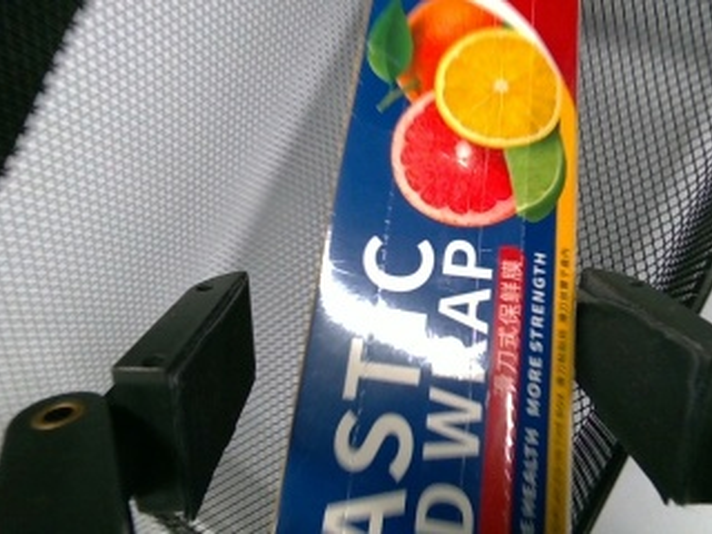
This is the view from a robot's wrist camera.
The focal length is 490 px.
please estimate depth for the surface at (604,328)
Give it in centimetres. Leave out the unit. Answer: 8.4
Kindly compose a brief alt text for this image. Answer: A glossy blue plastic wrap box with citrus artwork between black gripper jaws, with mesh behind it.
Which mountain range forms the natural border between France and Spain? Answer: The Pyrenees form the natural border between France and Spain.
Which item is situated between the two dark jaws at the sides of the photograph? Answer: A blue box of plastic wrap
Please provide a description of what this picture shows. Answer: The picture shows a close view of a predominantly blue box of plastic wrap, decorated with citrus fruit, positioned between two black gripper jaws against a mesh surface.
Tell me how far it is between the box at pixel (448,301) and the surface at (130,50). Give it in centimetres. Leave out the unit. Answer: 21.7
